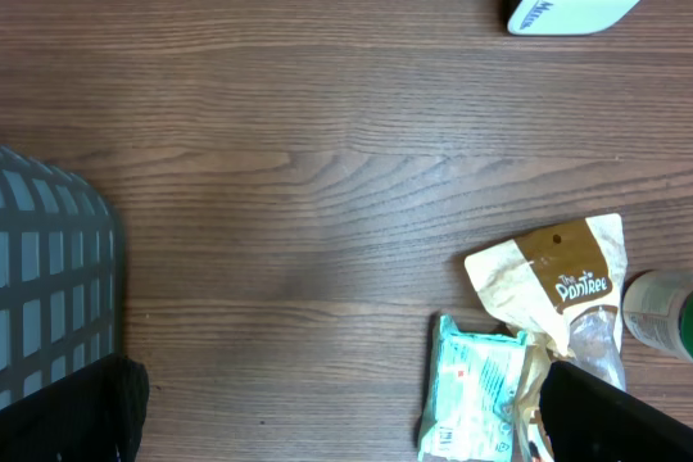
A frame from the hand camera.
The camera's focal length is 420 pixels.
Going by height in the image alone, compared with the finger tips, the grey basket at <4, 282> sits higher.
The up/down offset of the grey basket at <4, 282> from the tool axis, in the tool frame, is 1 in down.
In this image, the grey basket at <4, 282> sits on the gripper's left.
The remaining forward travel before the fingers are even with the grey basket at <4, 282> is 3 in.
